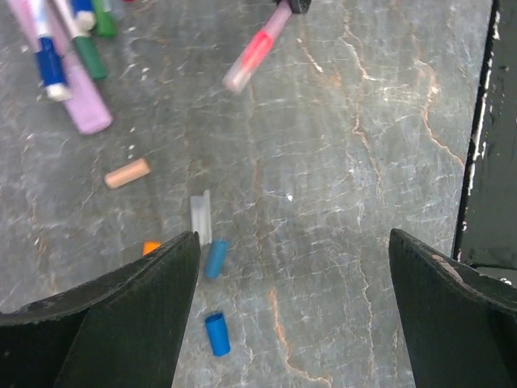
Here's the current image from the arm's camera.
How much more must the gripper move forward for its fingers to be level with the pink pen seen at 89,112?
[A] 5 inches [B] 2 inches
[A] 5 inches
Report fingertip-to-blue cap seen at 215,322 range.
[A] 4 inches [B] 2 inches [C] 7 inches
[C] 7 inches
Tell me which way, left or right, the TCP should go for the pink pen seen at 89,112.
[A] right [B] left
[B] left
